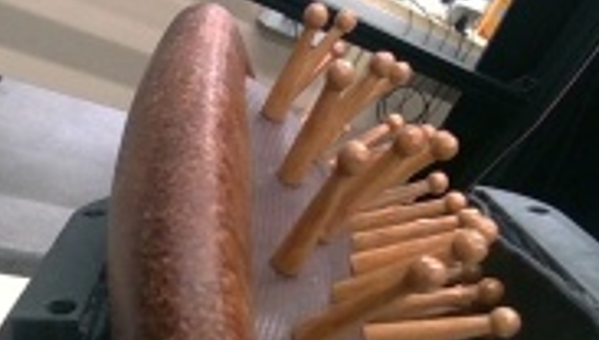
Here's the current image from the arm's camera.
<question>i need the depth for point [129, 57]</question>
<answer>About 1.34 meters from the camera.</answer>
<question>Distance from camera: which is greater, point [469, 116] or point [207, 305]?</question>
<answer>Point [469, 116] is more distant.</answer>
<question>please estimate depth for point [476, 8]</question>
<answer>Maybe 1.72 meters.</answer>
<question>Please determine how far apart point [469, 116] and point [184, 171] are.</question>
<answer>About 1.38 meters apart.</answer>
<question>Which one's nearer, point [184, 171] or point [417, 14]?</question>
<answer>Going with point [184, 171].</answer>
